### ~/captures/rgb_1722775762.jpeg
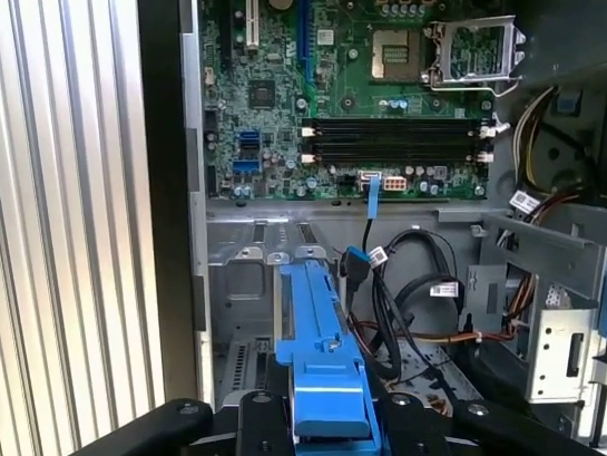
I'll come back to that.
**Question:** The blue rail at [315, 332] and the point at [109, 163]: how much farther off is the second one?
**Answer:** Approximately 23.1 cm

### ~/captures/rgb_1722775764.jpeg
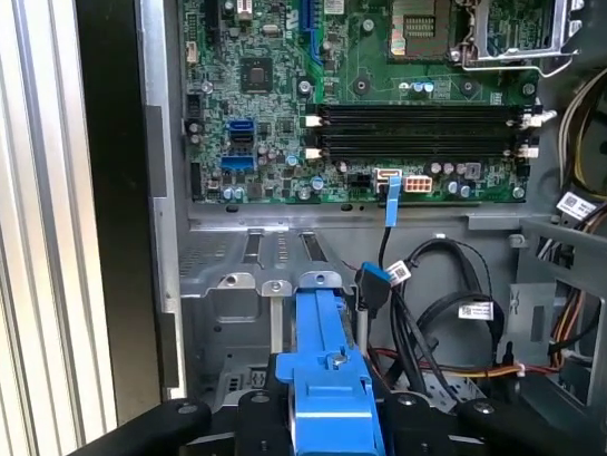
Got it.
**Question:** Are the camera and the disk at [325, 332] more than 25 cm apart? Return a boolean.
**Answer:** False

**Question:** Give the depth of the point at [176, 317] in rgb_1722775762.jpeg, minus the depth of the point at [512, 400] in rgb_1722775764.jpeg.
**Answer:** -7.4 cm

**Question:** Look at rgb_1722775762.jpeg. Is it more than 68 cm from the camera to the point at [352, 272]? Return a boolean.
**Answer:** False

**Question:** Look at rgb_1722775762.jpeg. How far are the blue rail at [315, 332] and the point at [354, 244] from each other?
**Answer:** Approximately 25.8 cm

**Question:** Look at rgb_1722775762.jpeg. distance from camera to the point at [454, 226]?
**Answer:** Approximately 41.0 cm

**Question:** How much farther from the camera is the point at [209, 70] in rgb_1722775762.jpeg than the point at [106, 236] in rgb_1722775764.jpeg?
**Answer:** 20.3 cm

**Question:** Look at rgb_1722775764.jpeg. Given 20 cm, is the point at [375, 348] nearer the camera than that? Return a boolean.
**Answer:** False

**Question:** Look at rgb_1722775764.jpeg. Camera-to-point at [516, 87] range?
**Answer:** Approximately 31.4 cm

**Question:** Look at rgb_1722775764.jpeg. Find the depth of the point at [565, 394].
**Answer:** Approximately 28.2 cm

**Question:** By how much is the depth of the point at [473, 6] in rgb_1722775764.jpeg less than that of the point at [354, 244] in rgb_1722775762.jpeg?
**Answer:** 10.5 cm

